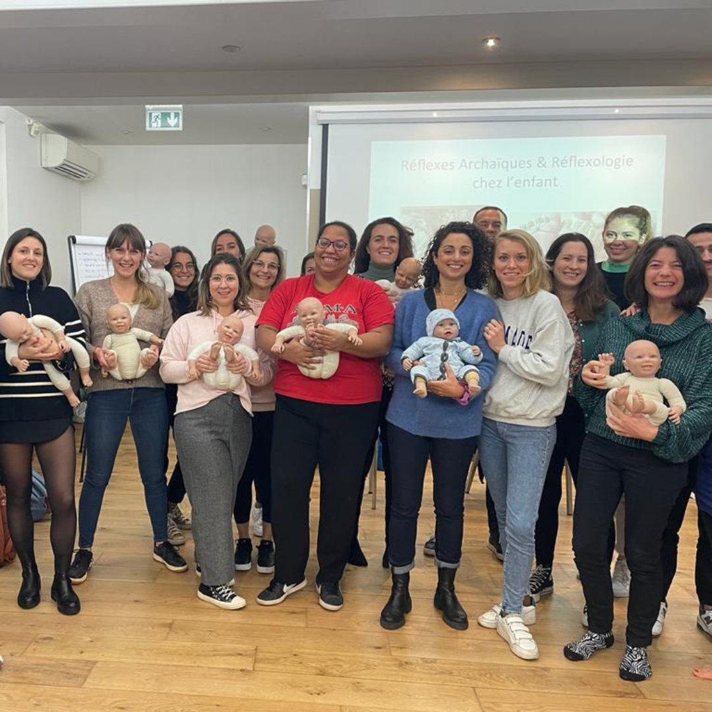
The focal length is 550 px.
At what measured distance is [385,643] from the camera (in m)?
2.18

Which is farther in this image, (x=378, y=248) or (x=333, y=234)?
(x=378, y=248)

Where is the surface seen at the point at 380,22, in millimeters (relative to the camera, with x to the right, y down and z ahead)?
(108, -1460, 2412)

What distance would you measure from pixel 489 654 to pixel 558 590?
0.72 m

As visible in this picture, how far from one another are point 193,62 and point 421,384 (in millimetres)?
2098

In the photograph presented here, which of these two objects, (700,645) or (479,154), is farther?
(479,154)

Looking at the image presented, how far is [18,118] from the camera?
5754 mm

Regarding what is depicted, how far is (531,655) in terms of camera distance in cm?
211

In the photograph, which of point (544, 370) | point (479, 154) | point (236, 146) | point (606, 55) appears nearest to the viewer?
point (544, 370)

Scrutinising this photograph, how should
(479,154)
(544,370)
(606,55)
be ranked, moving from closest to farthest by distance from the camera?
(544,370), (606,55), (479,154)

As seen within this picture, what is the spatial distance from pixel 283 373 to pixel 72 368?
868mm

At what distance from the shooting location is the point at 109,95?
3086mm

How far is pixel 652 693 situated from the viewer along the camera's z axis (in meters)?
1.96

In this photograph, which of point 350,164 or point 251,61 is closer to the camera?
point 251,61

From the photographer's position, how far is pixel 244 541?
2795 millimetres

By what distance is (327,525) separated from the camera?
94.8 inches

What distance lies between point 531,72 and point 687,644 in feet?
8.94

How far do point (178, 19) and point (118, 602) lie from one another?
256 cm

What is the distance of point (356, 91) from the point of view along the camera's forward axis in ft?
9.70

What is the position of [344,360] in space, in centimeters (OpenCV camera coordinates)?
(-5, 2, 228)

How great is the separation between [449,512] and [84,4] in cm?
259

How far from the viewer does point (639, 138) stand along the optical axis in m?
4.48

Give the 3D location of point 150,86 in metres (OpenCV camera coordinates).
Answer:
(-1.14, -1.50, 3.06)
